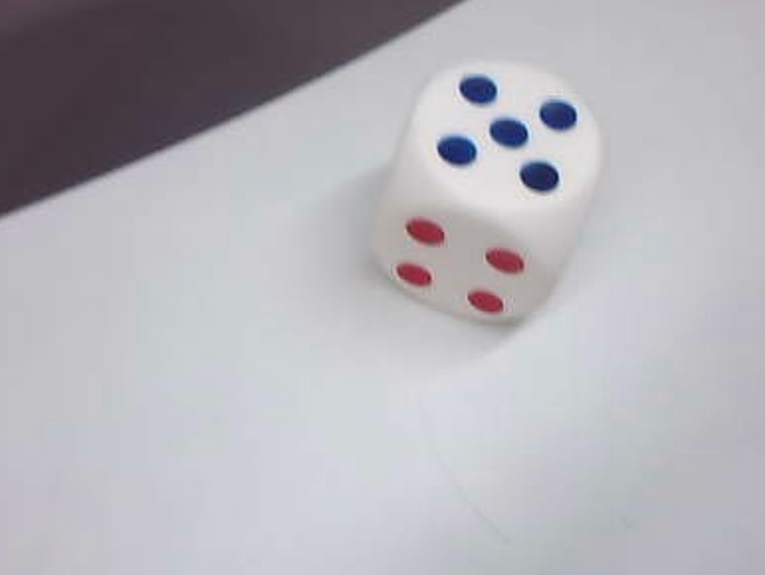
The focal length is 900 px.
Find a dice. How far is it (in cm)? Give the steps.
Location: (496, 163)
Endpoints: (445, 311), (532, 68)
Size in pixels = sqrt((532 - 445)**2 + (311 - 68)**2) = 258 px
Physical size ~ 10.9 cm
Distance from the camera = focal length * physical size / size in pixels = 900 * 10.9 / 258 = 38.0 cm
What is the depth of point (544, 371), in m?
0.406
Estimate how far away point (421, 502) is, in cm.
36.7
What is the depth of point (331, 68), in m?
1.044
